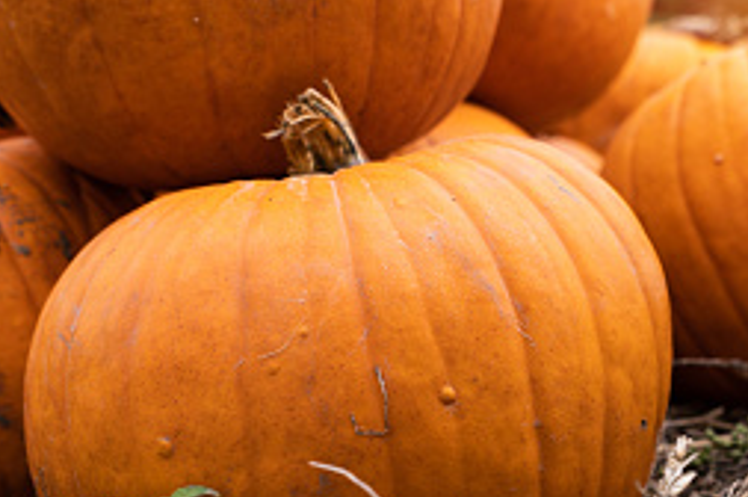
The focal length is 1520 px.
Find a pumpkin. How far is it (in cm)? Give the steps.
Position in the image: (362, 374)
Edges: (25, 409), (669, 338)
Size in pixels = √((669 − 25)² + (409 − 338)²) = 648 px
Physical size ≈ 29.4 cm
Depth = focal length × physical size ÷ size in pixels = 1520 × 29.4 ÷ 648 = 69.0 cm
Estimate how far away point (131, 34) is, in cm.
76.4
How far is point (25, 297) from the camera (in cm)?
84.5
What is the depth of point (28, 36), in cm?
78.0
